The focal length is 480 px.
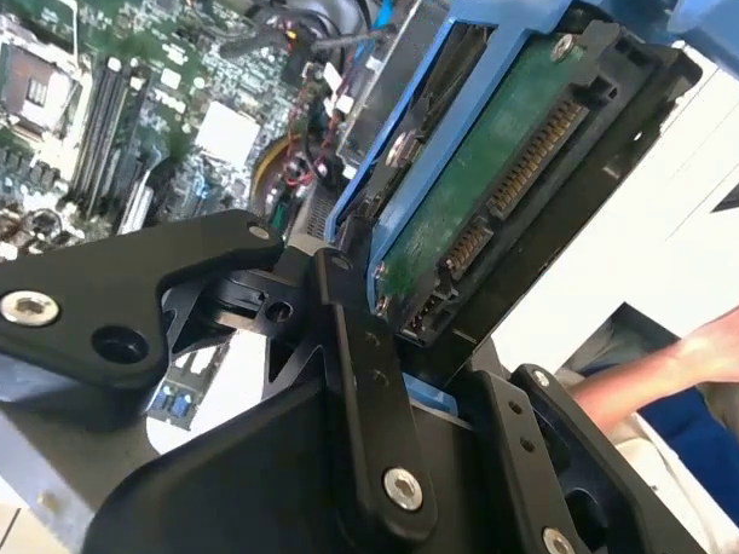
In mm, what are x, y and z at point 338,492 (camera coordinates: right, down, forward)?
(-4, 31, 68)

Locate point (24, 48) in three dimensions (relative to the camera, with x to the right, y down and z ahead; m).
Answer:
(-0.291, -0.193, 0.401)

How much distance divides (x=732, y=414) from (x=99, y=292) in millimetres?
1239

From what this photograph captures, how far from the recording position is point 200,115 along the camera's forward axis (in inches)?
16.97

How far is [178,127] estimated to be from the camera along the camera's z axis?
1.430 ft

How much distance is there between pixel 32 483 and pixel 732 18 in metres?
0.121

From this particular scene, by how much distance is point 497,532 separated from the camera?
7.7 centimetres

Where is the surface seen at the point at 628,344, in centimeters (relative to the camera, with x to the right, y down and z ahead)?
(53.8, 13.9, 98.6)

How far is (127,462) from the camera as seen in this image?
0.065m

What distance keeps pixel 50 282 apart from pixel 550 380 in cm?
11.0

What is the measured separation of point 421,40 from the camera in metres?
0.292

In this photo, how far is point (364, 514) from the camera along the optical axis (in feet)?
0.203

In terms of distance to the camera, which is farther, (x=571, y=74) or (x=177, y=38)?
(x=177, y=38)

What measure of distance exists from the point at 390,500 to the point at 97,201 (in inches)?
19.48

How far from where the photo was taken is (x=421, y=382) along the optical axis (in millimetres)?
112

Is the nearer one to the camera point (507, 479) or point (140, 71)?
point (507, 479)

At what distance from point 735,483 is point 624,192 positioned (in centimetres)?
74.3

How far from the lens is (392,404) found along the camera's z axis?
0.081 m

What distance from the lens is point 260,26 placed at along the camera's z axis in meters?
0.398

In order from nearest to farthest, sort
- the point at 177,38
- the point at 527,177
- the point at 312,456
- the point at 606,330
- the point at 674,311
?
the point at 312,456 < the point at 527,177 < the point at 177,38 < the point at 674,311 < the point at 606,330

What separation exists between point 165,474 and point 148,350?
19 millimetres

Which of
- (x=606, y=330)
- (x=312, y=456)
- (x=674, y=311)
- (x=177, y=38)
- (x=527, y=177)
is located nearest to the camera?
(x=312, y=456)
